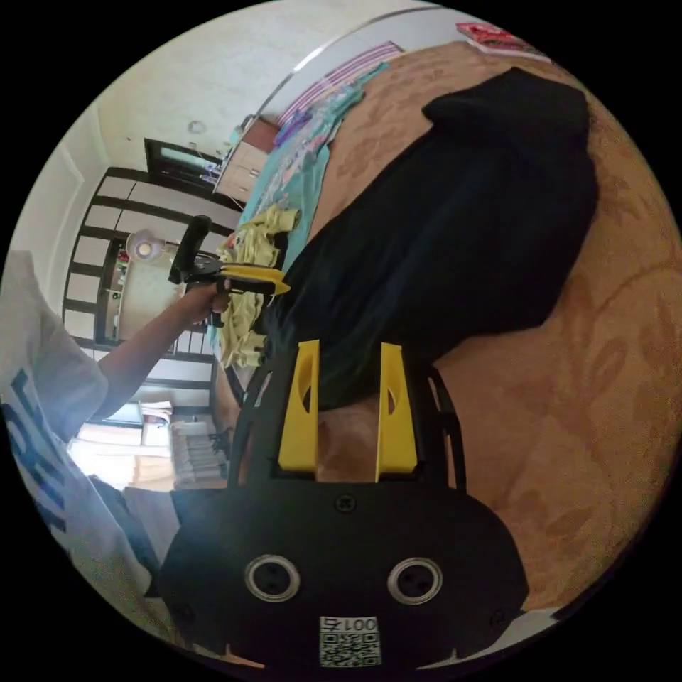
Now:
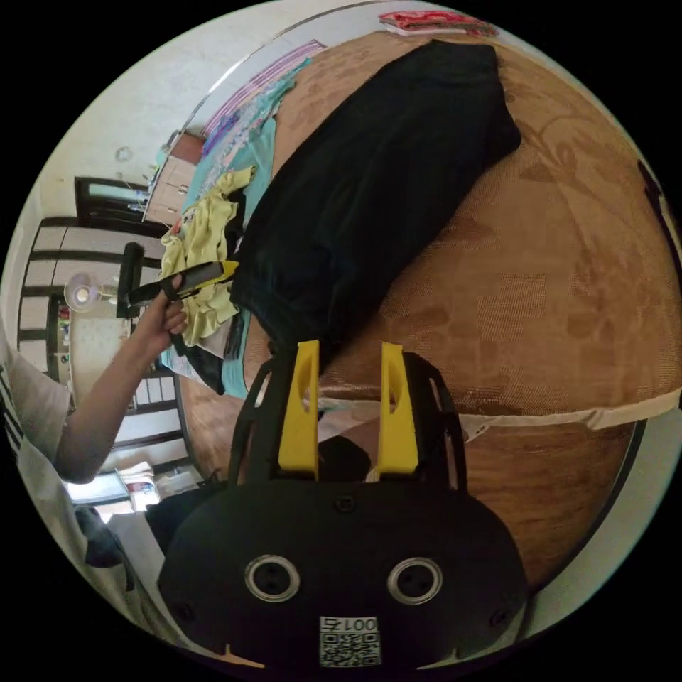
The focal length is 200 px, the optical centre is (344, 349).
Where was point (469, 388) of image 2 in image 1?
hidden
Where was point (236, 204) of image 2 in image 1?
[277, 251]
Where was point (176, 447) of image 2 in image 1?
[200, 396]
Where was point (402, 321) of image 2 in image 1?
[336, 457]
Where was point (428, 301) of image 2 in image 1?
[354, 457]
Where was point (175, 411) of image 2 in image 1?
[209, 365]
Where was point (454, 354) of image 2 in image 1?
hidden
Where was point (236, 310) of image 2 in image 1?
[258, 365]
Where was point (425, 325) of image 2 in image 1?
[346, 469]
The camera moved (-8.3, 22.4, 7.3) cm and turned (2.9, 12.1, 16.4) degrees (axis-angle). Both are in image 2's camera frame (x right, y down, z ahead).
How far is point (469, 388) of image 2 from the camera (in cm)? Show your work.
In image 1: hidden, so can't triangulate
Estimated depth: about 16.5 cm
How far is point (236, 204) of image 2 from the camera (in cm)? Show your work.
In image 1: (277, 251)
Lens distortion: too large to triangulate
Estimated depth: about 43.8 cm
